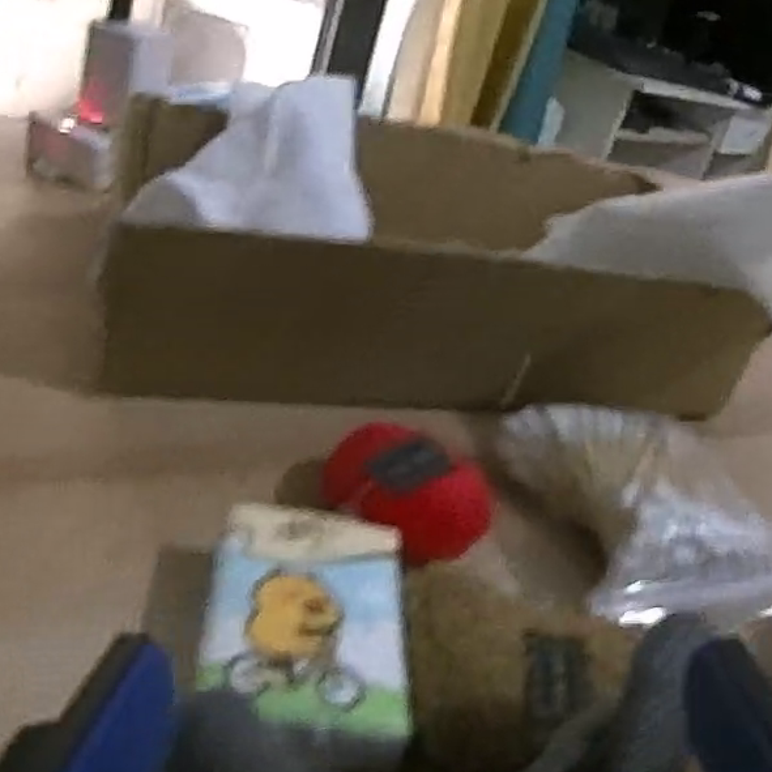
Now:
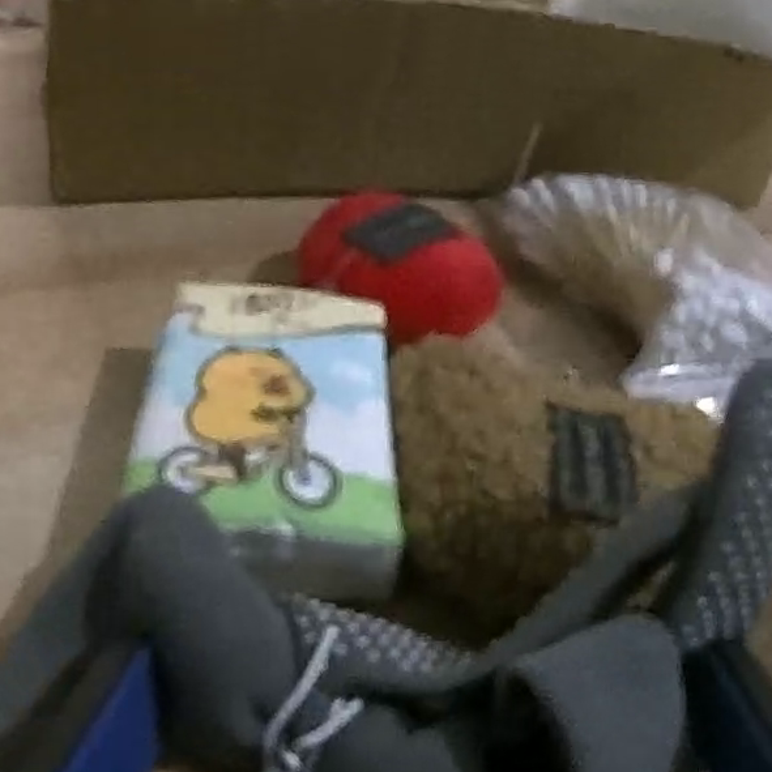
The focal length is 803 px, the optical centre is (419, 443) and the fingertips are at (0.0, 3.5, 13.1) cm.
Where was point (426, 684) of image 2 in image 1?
out of view
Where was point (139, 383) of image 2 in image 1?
[201, 591]
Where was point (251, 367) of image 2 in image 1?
[295, 589]
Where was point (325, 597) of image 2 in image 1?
out of view
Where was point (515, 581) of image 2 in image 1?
[495, 767]
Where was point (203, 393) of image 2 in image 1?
[257, 609]
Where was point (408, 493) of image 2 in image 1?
[416, 698]
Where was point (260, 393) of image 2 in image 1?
[302, 612]
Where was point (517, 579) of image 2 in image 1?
[497, 765]
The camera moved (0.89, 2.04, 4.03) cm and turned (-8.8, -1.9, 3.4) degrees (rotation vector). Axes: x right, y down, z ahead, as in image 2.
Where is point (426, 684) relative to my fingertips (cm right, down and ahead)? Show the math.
Match in image 1: out of view, so can't triangulate
Depth by eye ≈ 10.4 cm
Right of the camera = (x − centre x) × depth ÷ focal length = (426 − 419) × 10.4 ÷ 803 = 0.1 cm
Down from the camera = (y − centre y) × depth ÷ focal length = (684 − 443) × 10.4 ÷ 803 = 3.1 cm
From the fingertips = (right, down, depth) − fingertips = (0.1, 3.1, 10.4) − (0.0, 3.5, 13.1) = (0.1, -0.4, -2.7) cm
Is that point where the fingertips would close? yes
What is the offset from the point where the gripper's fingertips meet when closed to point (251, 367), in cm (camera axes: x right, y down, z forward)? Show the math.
Match in image 1: (295, 589)
Lens distortion: small
Without the rotation = (295, 589) rotated by (8.8, 1.9, -3.4) degrees = (329, 470)
Shift in y = 470 − 367 = 103 px
Pixels from centre = 470 − 443 = 27 px
Depth = (focal length × move down − pixels from centre × move ahead) ÷ shift = (803 × 2.04 − 27 × 4.03) ÷ 103 = (1638.12 − 108.81) ÷ 103 = 1529.31 ÷ 103 = 14.8 cm
Right of the camera = (x − centre x) × depth ÷ focal length = (251 − 419) × 14.8 ÷ 803 = -3.1 cm
Down from the camera = (y − centre y) × depth ÷ focal length = (367 − 443) × 14.8 ÷ 803 = -1.4 cm
From the fingertips = (right, down, depth) − fingertips = (-3.1, -1.4, 14.8) − (0.0, 3.5, 13.1) = (-3.1, -4.9, 1.7) cm
Is that point where the fingertips would close? no
